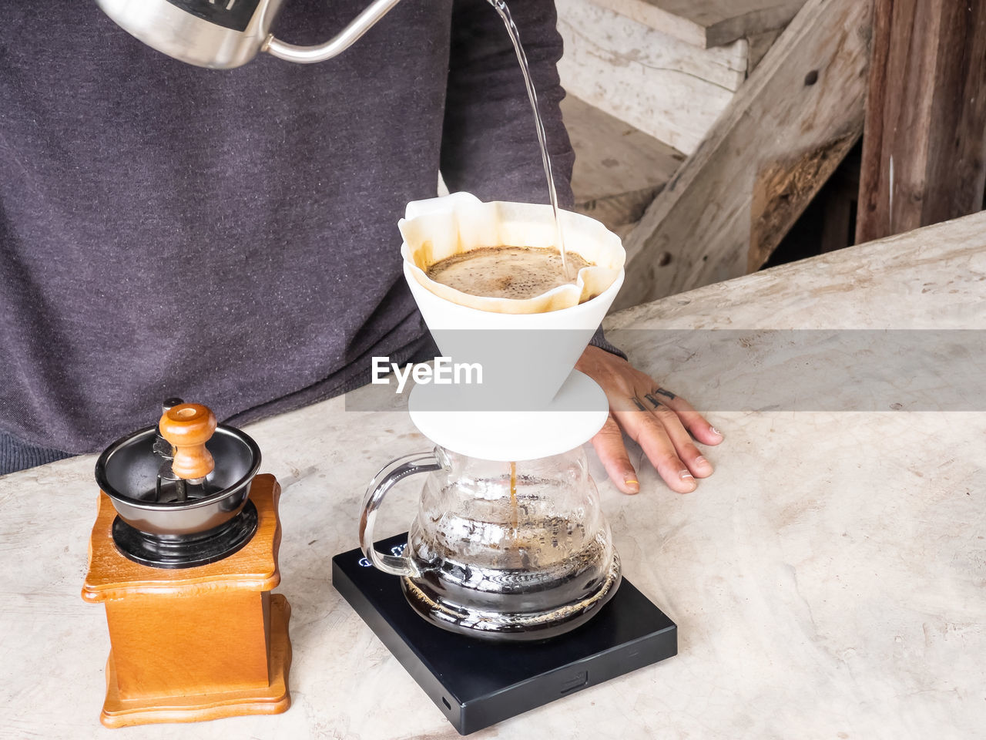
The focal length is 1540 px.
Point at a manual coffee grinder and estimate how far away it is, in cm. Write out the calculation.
Position in the image: (189, 573)
Endpoints: (176, 398), (200, 718)
Apparent size = √((200 − 176)² + (718 − 398)²) = 321 px
Physical size ≈ 17.4 cm
Distance from the camera = focal length × physical size / apparent size = 1540 × 17.4 / 321 = 83.5 cm
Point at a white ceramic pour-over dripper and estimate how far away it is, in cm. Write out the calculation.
Position in the image: (508, 353)
Endpoints: (474, 197), (530, 458)
Apparent size = √((530 − 474)² + (458 − 197)²) = 267 px
Physical size ≈ 14.1 cm
Distance from the camera = focal length × physical size / apparent size = 1540 × 14.1 / 267 = 81.3 cm
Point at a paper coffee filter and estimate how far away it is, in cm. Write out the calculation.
Position in the image: (508, 231)
Endpoints: (401, 233), (622, 263)
Apparent size = √((622 − 401)² + (263 − 233)²) = 223 px
Physical size ≈ 12.2 cm
Distance from the camera = focal length × physical size / apparent size = 1540 × 12.2 / 223 = 84.3 cm
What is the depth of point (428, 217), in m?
0.838
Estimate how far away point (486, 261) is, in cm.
85.4
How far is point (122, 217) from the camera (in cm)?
107.6
